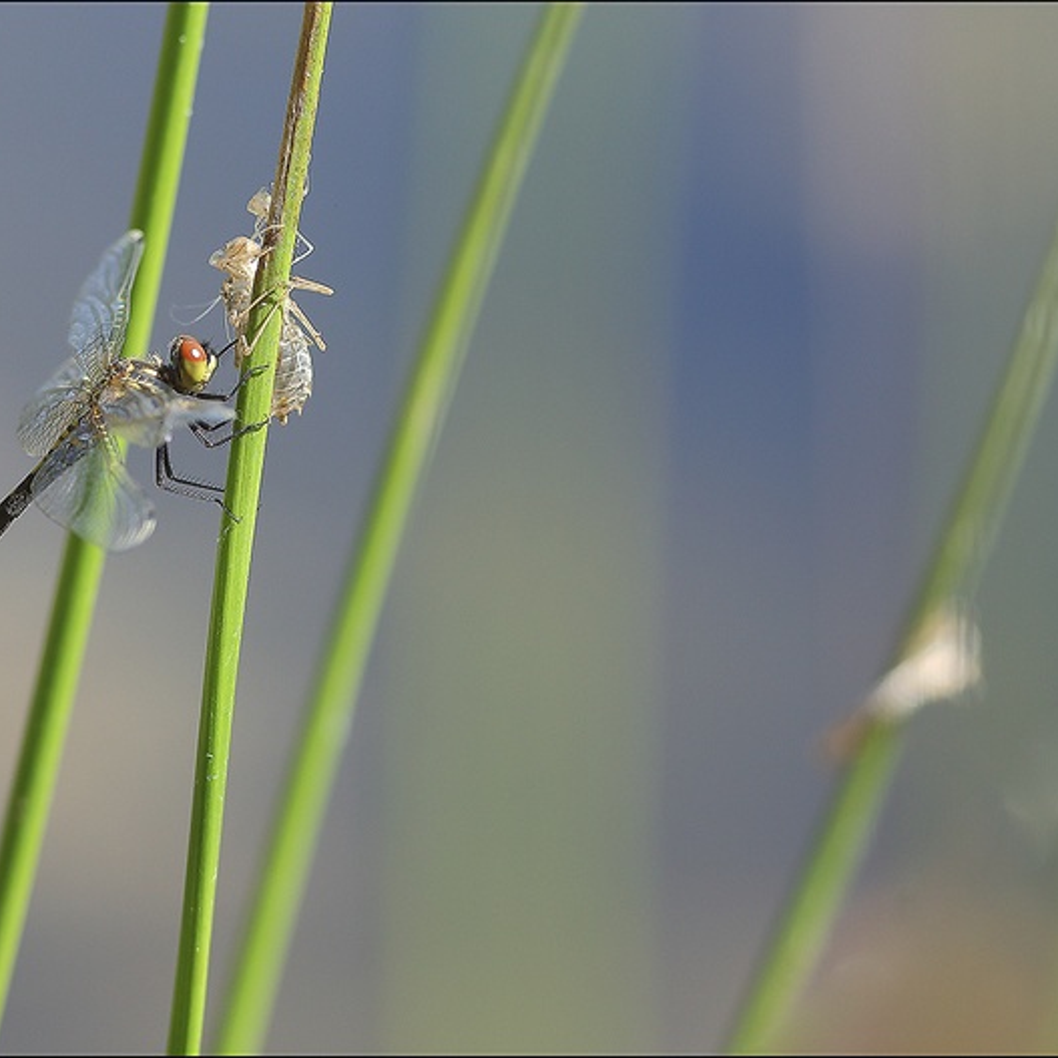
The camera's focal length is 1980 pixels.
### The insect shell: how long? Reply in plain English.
around 1.9 cm

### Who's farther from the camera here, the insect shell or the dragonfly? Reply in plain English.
The farther one is the dragonfly.

